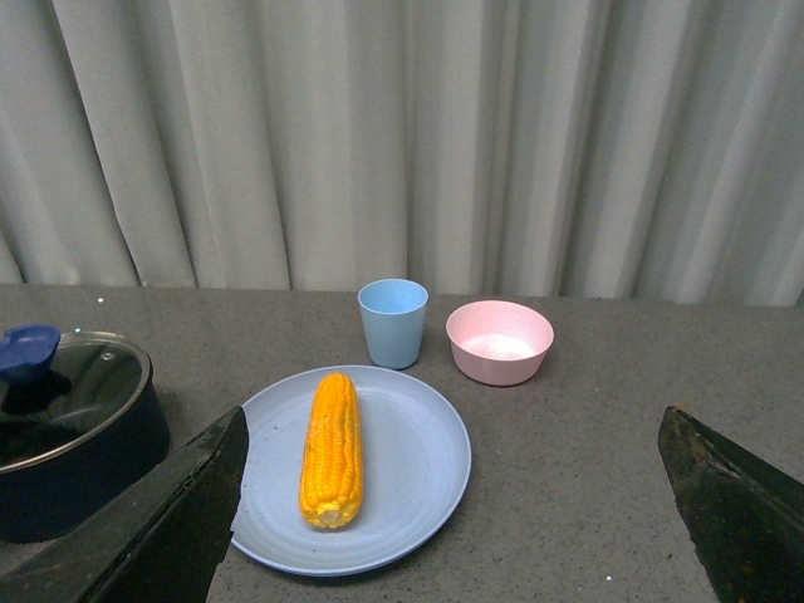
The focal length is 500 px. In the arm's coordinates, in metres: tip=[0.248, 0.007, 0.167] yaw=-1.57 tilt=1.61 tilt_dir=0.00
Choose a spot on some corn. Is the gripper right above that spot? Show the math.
Corn: pixel (331, 483)
Going straight down, the gripper lands: below the image
Offset right in the image: about -0.068 m
Offset up in the image: about 0.193 m
Image right, in the arm's axes = (cos(yaw), sin(yaw)) = (cos(-1.57), sin(-1.57)) = (0.001, -1.000)
Image up, in the arm's axes = (-sin(yaw), cos(yaw)) = (1.000, 0.001)
Move = offset right * image right + offset up * image up = -0.068 * (0.001, -1.000) + 0.193 * (1.000, 0.001) = (0.193, 0.068) m
Goal = tip + move = (0.248, 0.007) + (0.193, 0.068) = (0.441, 0.075) m
Distance to move = sqrt(0.193^2 + 0.068^2) = 0.205 m
Lined up (within 0.02 m)? 0.205 >= 0.02, so no
